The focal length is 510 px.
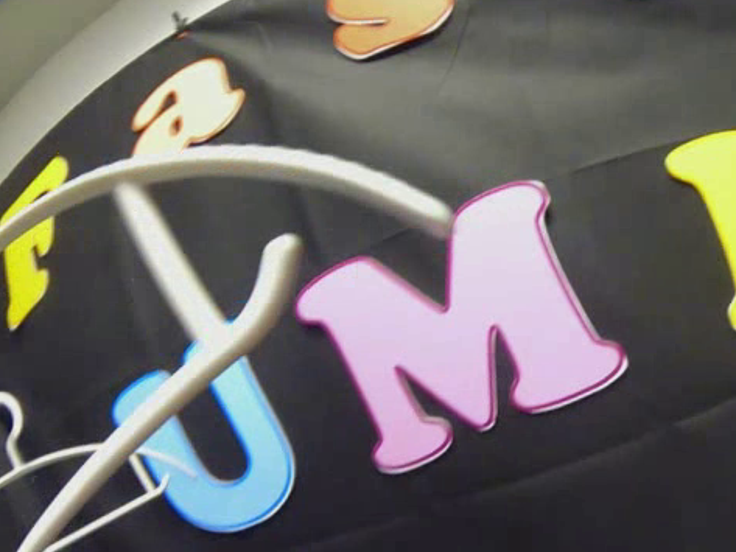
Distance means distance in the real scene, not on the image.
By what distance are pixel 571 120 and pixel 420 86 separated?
227 millimetres

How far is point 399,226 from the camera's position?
2.163ft

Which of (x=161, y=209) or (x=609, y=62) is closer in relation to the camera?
(x=609, y=62)

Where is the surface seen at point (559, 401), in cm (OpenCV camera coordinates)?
(22.8, 17.2, 54.9)

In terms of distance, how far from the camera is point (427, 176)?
2.165 feet

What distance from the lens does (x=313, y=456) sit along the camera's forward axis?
2.087 ft

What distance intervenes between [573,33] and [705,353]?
57.8cm

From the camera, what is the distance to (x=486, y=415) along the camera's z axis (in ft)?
1.890

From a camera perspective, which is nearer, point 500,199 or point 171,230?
point 500,199

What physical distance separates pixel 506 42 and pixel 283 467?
0.759 m

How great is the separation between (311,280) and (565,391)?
0.371 m

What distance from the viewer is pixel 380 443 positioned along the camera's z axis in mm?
613

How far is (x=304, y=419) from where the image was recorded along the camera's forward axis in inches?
25.51

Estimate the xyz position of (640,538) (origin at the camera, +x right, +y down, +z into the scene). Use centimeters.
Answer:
(33.7, 39.1, 49.3)

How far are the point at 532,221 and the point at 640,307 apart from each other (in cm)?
18.3

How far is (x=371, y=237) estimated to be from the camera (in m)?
0.668

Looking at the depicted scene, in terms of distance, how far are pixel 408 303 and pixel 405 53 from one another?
0.445 m

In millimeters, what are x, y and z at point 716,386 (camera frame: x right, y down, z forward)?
(428, 146, 492)

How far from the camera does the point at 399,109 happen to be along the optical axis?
27.39 inches

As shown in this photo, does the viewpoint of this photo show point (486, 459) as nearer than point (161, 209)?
Yes

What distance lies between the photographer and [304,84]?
0.756m
